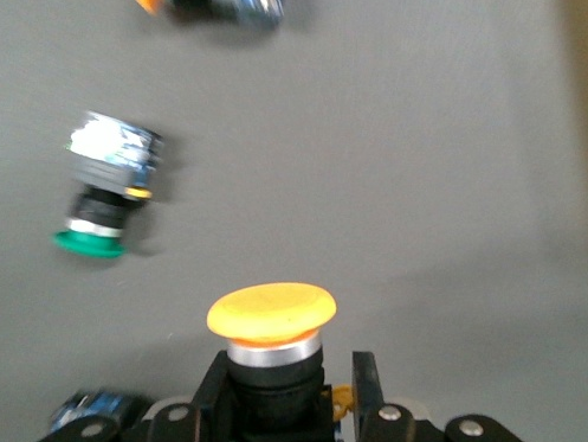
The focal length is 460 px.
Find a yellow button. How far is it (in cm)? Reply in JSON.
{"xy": [263, 314], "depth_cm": 12.9}
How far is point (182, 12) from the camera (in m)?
0.272
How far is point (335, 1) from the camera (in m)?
0.276
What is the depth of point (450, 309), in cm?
30.2
